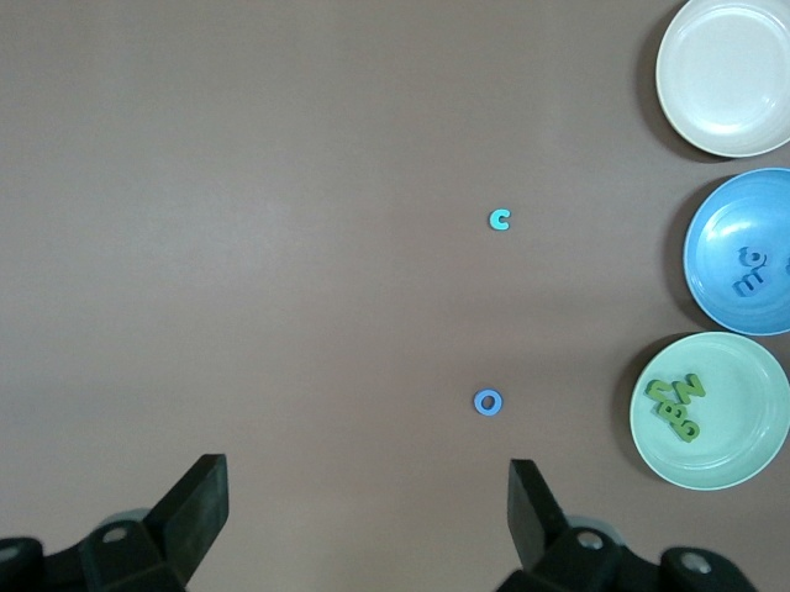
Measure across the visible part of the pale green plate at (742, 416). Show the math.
Physical size ≈ 19.8 cm
Edge pixels: (710, 332), (710, 489)
Size in the image = 489 − 332 = 157 px
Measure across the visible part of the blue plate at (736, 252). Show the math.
Physical size ≈ 18.2 cm
Edge pixels: (736, 176), (736, 331)
Size in the image = 331 − 176 = 155 px
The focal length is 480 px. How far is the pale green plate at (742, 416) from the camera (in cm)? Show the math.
Depth = focal length × physical size ÷ size in the image = 480 × 19.8 ÷ 157 = 60.5 cm
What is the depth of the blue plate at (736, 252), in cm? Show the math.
Depth = focal length × physical size ÷ size in the image = 480 × 18.2 ÷ 155 = 56.4 cm
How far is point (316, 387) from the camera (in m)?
0.59
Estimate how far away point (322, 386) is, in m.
0.59
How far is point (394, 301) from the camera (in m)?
0.59
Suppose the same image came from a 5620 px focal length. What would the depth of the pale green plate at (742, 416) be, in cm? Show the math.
Depth = focal length × physical size ÷ size in the image = 5620 × 19.8 ÷ 157 = 708.8 cm
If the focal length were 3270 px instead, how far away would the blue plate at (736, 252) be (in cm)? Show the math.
Depth = focal length × physical size ÷ size in the image = 3270 × 18.2 ÷ 155 = 384.0 cm
